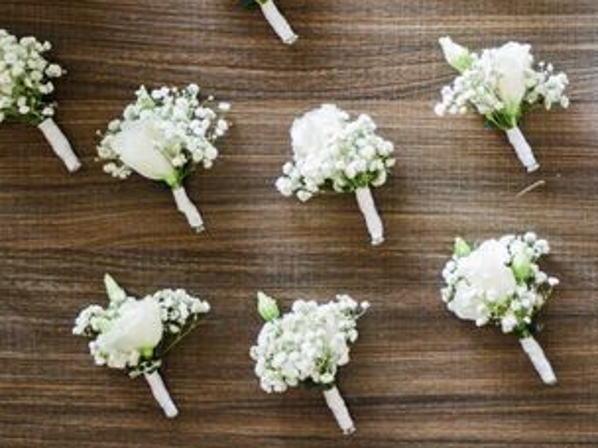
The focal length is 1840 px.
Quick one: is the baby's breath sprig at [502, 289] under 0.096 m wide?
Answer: Yes.
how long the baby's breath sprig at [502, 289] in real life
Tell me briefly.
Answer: I make the baby's breath sprig at [502, 289] about 0.12 m.
